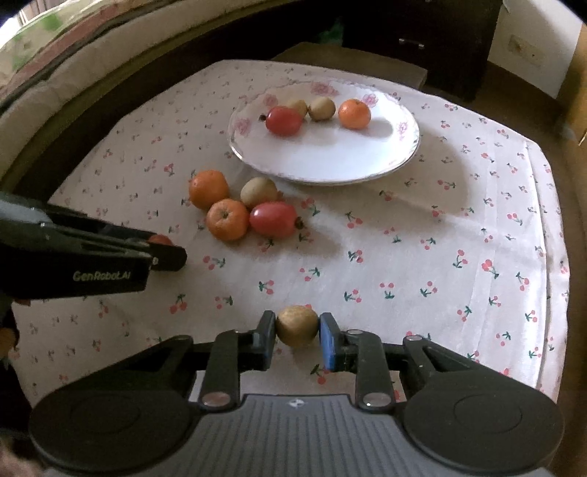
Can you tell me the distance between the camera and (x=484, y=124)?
0.893 feet

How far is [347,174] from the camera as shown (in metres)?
0.231

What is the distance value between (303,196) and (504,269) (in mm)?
188

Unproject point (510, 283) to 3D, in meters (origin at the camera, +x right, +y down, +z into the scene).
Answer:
(0.179, 0.024, 0.175)

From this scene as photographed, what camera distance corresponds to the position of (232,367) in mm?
73

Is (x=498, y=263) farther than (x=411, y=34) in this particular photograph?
No

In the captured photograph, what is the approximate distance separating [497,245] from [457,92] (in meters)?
0.933

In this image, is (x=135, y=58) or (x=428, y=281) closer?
(x=428, y=281)

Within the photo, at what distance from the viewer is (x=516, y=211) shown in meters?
0.209

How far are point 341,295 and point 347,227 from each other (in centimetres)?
5.6

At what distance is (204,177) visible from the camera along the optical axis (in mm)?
213

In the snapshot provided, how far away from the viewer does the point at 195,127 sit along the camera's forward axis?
29.8 cm

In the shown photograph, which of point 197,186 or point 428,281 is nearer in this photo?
point 428,281

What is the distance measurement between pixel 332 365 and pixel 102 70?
0.459 metres

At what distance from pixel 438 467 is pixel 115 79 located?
506 millimetres

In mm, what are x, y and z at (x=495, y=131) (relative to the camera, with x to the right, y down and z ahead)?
(268, -165, 267)

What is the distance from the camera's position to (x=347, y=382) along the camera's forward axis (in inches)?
6.25

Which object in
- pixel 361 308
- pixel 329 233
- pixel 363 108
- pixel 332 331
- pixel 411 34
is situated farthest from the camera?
pixel 411 34

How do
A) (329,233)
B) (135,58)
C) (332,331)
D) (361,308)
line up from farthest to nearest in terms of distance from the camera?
(135,58), (329,233), (361,308), (332,331)

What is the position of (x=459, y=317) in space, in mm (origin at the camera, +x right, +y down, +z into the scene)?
(119, 46, 171)

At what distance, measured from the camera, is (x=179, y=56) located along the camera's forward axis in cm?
36.0

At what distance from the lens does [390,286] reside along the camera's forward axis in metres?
0.188

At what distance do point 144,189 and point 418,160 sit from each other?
0.939 feet
